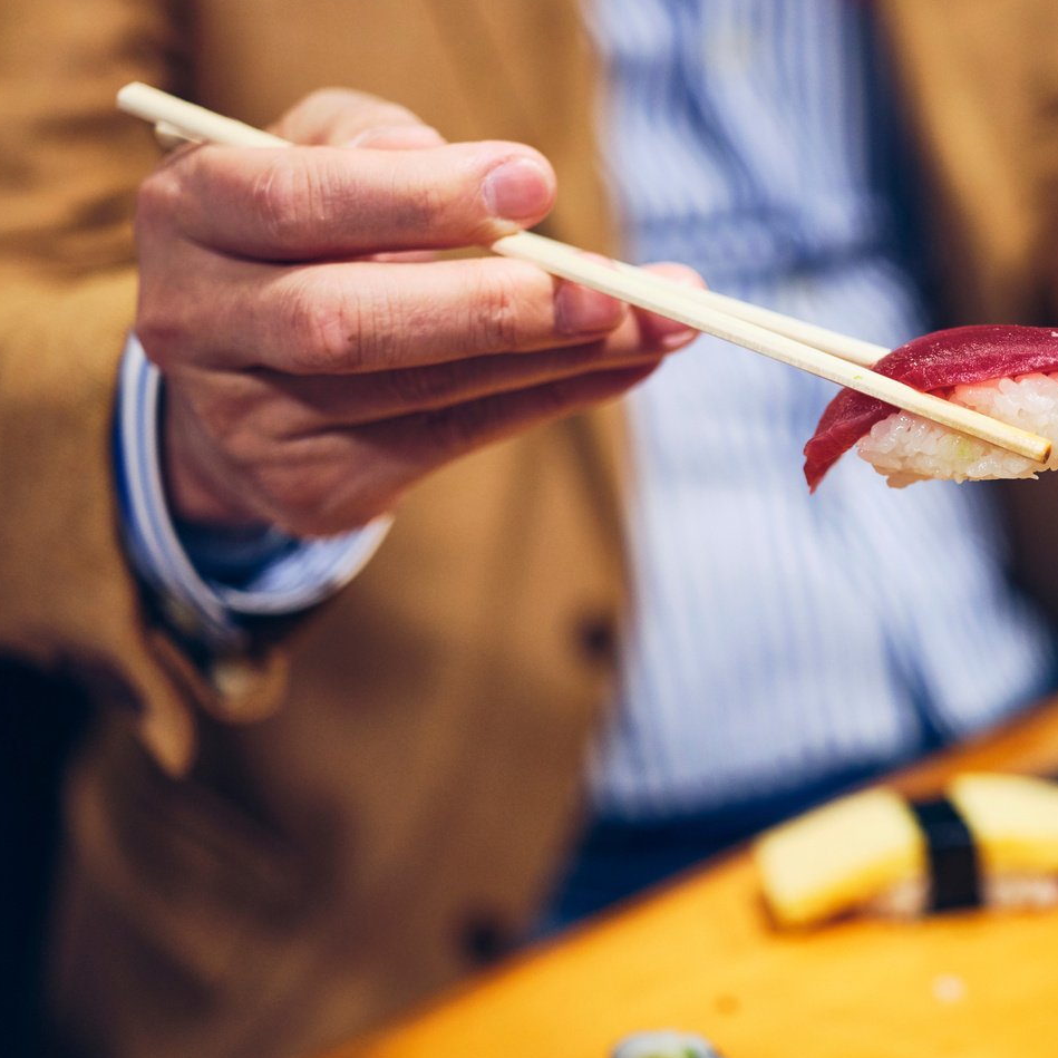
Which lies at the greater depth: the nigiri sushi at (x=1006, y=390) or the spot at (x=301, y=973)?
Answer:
The spot at (x=301, y=973)
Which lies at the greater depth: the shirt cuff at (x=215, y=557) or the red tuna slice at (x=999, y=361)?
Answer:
The shirt cuff
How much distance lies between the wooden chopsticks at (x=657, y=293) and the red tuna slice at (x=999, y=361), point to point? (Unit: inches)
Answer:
~2.7 in
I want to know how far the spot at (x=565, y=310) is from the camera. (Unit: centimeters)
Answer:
~45.0 cm
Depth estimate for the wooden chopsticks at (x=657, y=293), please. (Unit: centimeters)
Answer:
~44.0 cm
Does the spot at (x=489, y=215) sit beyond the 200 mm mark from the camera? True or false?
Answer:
True
